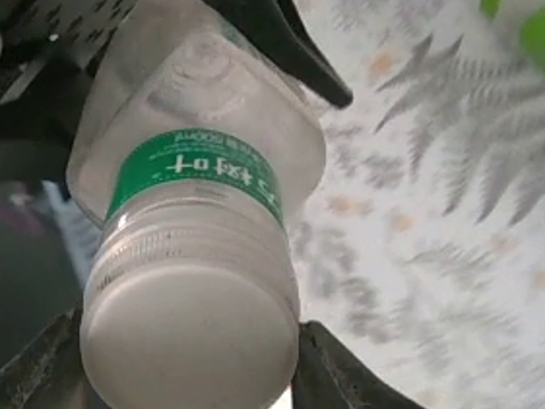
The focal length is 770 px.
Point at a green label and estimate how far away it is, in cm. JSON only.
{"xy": [183, 154], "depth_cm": 15.4}
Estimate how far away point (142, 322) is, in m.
0.124
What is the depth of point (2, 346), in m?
0.609
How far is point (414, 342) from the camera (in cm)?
44.8
